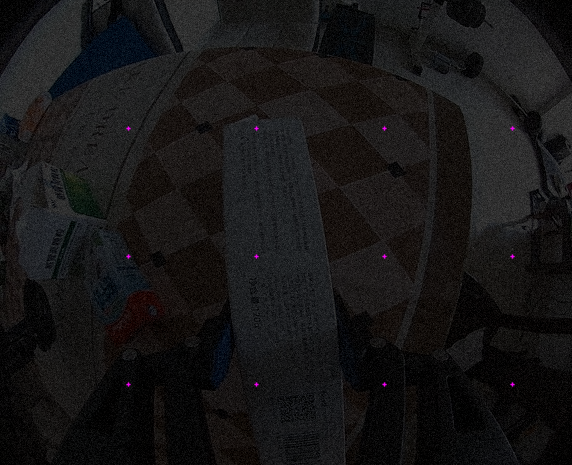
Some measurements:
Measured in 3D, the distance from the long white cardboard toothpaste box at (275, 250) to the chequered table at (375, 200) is 99 mm.
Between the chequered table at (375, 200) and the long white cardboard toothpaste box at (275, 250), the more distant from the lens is the chequered table.
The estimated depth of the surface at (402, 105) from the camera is 162 mm.
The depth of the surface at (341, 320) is 96 mm.
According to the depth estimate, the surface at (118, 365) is 56 mm from the camera.
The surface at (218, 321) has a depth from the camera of 94 mm.
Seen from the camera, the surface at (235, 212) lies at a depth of 106 mm.
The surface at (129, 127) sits 178 mm from the camera.
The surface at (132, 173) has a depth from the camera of 172 mm.
